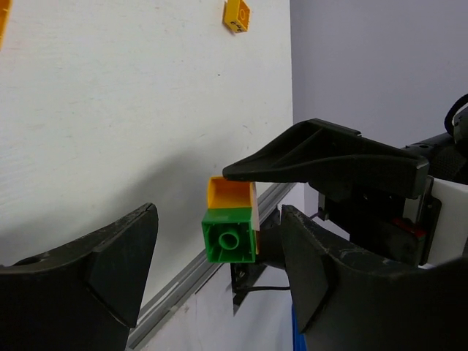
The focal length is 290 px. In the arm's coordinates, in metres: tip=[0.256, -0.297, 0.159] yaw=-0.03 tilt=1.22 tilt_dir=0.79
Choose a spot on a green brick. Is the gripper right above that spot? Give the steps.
Green brick: at (228, 232)
Where the gripper would land: (57, 188)
Gap right in the picture ≈ 0.027 m
Gap up in the picture ≈ -0.020 m
Picture right, in the arm's axes = (cos(yaw), sin(yaw)) = (cos(-0.03), sin(-0.03)) = (1.000, -0.030)
Picture up, in the arm's axes = (-sin(yaw), cos(yaw)) = (0.030, 1.000)
Move = gap right · picture right + gap up · picture up = 0.027 · (1.000, -0.030) + (-0.020) · (0.030, 1.000) = (0.026, -0.021) m
Target = tip + move = (0.256, -0.297) + (0.026, -0.021) = (0.282, -0.318) m
Length of the move = √(0.026² + (-0.021)²) = 0.033 m
Lined up (within 0.02 m)? 0.033 ≥ 0.02, so no
